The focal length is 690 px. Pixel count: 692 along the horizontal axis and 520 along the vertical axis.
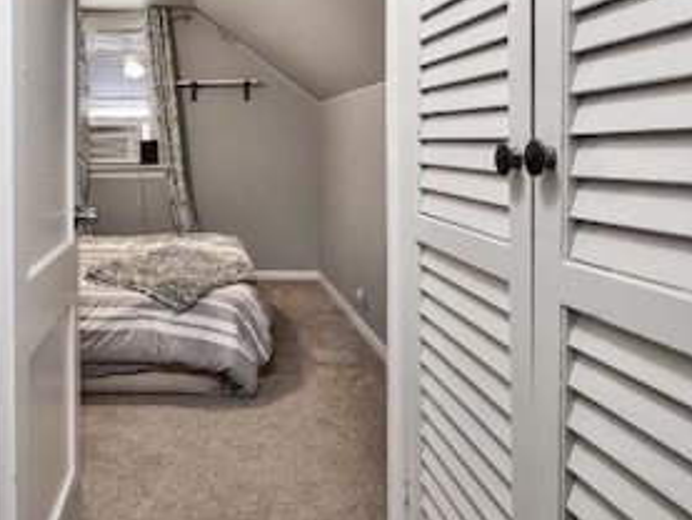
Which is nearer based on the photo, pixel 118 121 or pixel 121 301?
pixel 121 301

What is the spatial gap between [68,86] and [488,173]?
1.34m

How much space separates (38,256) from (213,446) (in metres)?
1.30

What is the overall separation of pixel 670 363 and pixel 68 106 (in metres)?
1.63

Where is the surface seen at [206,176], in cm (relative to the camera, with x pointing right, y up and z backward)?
(-112, 66, -539)

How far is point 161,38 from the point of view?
16.4ft

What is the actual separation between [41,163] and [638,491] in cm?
131

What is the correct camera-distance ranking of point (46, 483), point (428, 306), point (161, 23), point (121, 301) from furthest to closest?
point (161, 23) > point (121, 301) > point (46, 483) > point (428, 306)

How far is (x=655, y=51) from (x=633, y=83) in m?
0.04

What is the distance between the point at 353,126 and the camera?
427cm

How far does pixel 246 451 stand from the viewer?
2.60 m

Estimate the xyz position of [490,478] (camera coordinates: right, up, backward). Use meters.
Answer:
(0.18, -0.28, -1.07)

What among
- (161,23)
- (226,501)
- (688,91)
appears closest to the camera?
(688,91)

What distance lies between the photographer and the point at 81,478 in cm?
224

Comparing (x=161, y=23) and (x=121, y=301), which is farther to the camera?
(x=161, y=23)

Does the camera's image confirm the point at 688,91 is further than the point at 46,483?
No

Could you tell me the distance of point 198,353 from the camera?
3013mm

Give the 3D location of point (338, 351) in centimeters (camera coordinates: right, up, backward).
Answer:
(-8, -46, -383)

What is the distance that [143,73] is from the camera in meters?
5.08

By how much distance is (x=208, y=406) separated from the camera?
2.98 meters

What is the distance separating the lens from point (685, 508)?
717 mm

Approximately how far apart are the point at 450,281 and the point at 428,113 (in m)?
0.28

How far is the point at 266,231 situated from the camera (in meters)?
5.54
